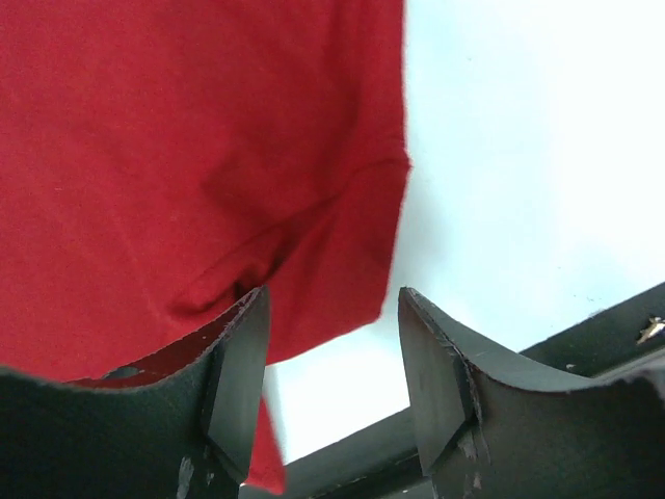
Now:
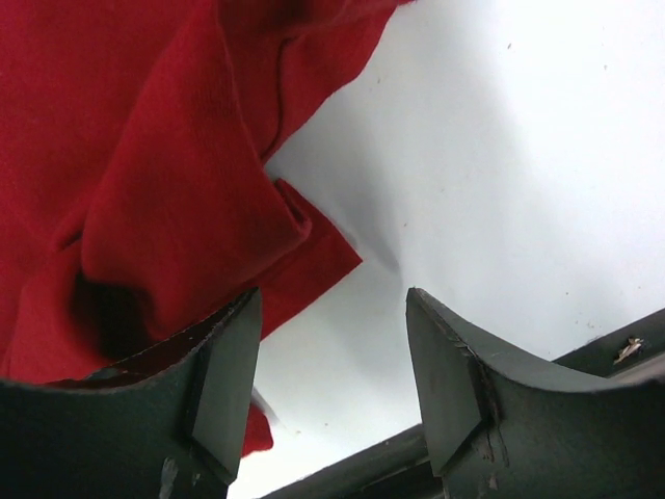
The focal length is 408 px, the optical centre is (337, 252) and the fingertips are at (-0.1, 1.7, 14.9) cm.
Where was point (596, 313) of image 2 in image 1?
[593, 286]
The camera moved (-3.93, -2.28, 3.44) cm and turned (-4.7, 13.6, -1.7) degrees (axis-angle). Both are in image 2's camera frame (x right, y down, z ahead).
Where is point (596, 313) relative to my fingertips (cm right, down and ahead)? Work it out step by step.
Match in image 1: (593, 286)
Lens distortion: small
Without the rotation = (593, 286) rotated by (4.7, -13.6, 1.7) degrees = (472, 256)
Shift in x = 472 - 596 = -124 px
Pixels from centre = 472 - 337 = 135 px
Depth = (focal length × move right - pixels from centre × move ahead) / shift = (408 × (-3.93) - 135 × 3.44) / (-124) = (-1603.44 - 464.4) / (-124) = -2067.84 / (-124) = 16.7 cm
Right of the camera ≈ 10.8 cm
Down from the camera ≈ 2.5 cm
From the fingertips = (right, down, depth) - fingertips = (10.8, 2.5, 16.7) - (-0.1, 1.7, 14.9) = (10.9, 0.8, 1.8) cm
Between the fingers? no
